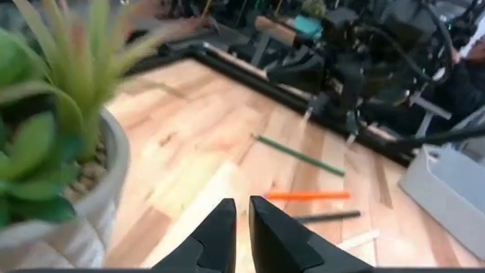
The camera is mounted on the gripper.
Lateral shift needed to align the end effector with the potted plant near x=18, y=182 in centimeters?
8.0 left
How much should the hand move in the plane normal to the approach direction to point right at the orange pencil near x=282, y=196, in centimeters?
8.0 right; 12.6 down
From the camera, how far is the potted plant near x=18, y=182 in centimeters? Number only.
10.6
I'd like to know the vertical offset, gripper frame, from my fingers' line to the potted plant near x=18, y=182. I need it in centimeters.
1.1 up
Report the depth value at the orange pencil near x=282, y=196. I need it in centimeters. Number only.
39.2
